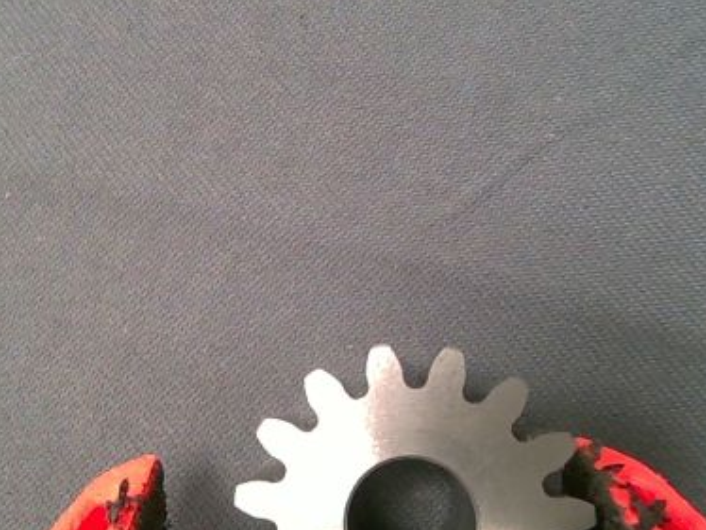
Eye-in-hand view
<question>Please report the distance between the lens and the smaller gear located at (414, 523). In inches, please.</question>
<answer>4.0</answer>
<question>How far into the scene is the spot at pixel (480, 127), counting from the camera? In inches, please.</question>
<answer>4.6</answer>
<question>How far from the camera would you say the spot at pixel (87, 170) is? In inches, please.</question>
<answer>4.7</answer>
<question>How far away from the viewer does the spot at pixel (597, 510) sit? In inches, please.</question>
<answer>3.3</answer>
